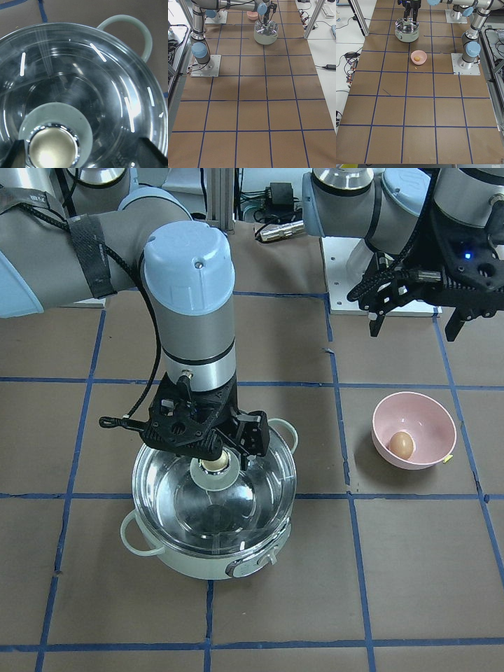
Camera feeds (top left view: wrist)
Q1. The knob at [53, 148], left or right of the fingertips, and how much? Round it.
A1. left: 0.02 m

